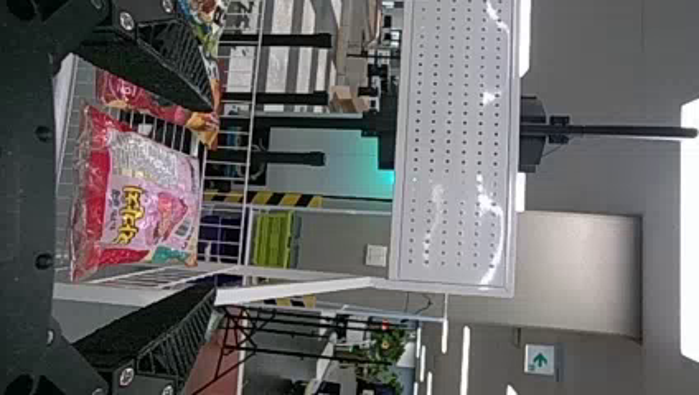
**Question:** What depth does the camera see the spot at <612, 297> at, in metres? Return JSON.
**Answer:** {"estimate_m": 2.059}

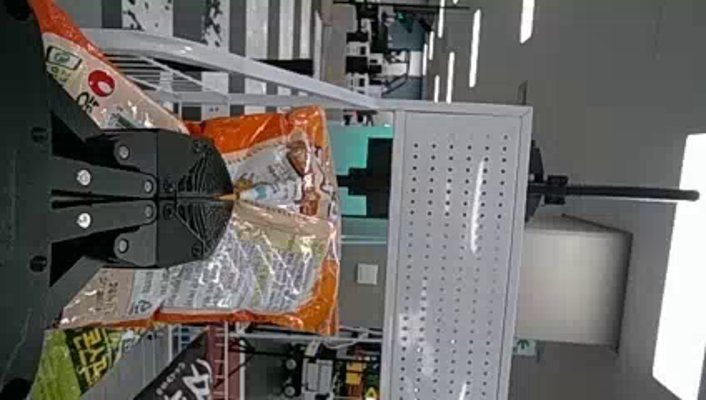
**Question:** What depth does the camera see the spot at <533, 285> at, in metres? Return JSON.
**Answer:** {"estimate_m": 2.171}

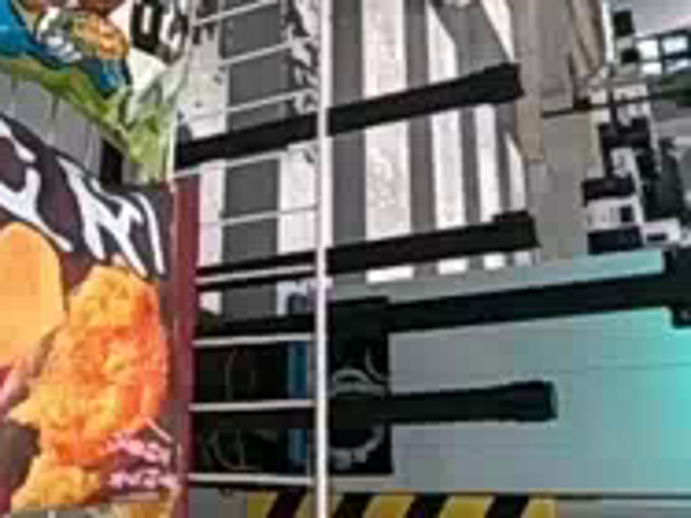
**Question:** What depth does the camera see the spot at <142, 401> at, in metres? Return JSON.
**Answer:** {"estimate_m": 0.263}

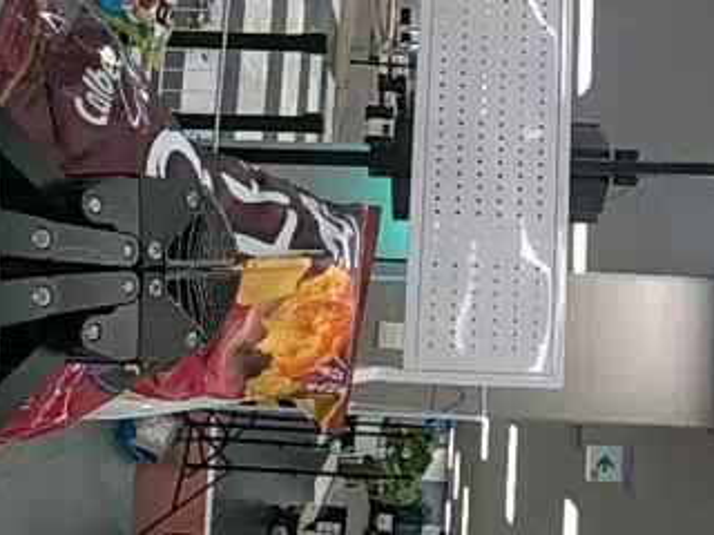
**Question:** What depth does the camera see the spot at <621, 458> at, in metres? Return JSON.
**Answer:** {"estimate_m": 2.920}

